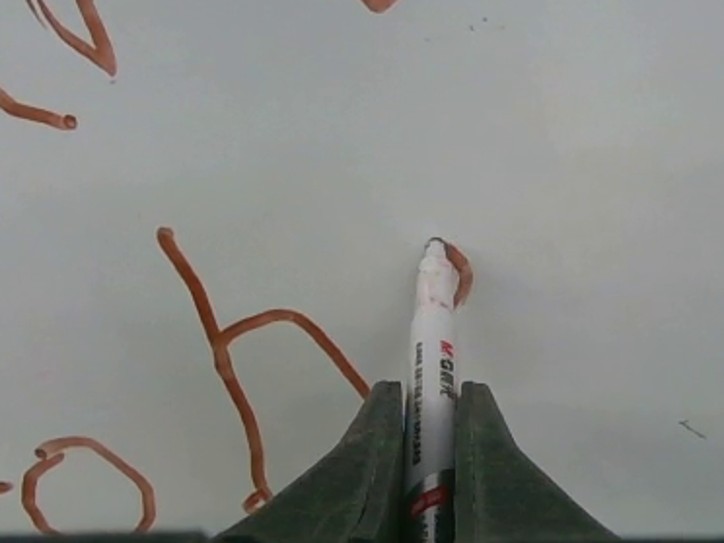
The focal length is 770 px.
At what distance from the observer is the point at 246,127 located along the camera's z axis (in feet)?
0.572

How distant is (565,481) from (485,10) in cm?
13.1

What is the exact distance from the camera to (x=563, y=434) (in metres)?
0.207

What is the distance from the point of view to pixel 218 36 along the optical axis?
0.167 meters

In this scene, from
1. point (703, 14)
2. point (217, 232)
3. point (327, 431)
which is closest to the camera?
point (703, 14)

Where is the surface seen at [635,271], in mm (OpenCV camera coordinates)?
(69, 0, 185)

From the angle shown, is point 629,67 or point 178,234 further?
point 178,234

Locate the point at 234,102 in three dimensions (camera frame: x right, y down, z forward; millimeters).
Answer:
(-27, -36, 172)

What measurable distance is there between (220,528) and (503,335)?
10.0 cm

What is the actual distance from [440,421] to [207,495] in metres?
0.123

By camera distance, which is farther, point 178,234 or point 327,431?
point 327,431

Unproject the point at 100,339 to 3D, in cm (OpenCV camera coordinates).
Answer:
(-6.4, 1.7, 19.8)

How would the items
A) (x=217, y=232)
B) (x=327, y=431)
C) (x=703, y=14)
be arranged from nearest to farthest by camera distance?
1. (x=703, y=14)
2. (x=217, y=232)
3. (x=327, y=431)

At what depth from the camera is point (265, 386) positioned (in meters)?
0.203

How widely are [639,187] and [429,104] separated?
0.054 meters

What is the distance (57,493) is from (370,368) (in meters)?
0.095

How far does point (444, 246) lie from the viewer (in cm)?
18.4

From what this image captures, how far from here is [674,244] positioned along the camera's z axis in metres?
0.182

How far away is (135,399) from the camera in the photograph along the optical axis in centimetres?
20.6

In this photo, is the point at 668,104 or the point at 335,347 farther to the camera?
the point at 335,347

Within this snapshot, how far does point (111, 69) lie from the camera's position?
170 mm

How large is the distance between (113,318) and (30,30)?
6.7 cm

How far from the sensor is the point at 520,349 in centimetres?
19.6
